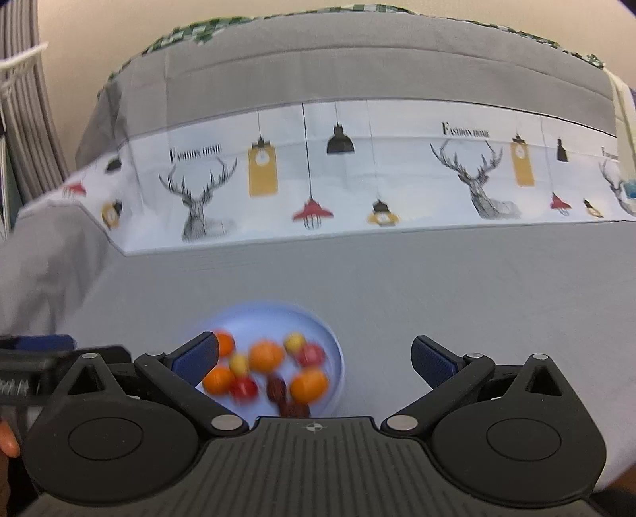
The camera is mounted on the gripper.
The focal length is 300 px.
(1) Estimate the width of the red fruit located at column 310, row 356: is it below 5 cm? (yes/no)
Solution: Yes.
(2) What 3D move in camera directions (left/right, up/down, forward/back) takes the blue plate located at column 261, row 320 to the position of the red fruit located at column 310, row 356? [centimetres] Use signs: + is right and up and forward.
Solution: 6.4, -2.7, -6.5
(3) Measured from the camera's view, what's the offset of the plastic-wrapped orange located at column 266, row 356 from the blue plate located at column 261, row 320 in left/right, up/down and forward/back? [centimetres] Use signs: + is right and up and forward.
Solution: 1.6, -2.6, -7.2
